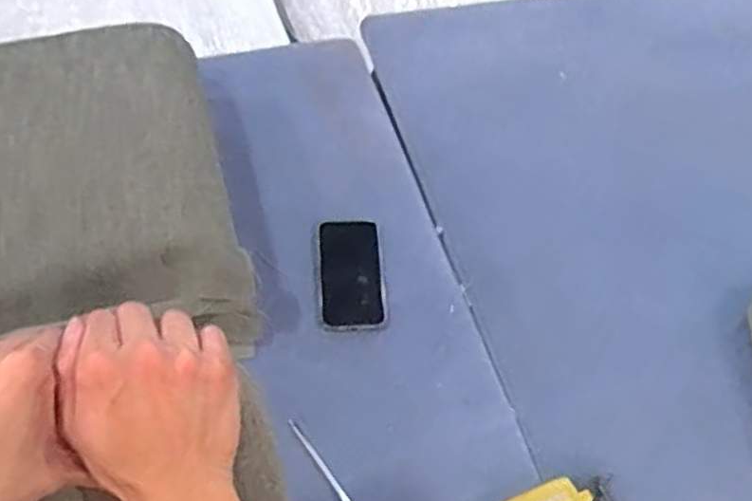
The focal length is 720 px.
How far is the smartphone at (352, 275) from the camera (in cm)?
88.1
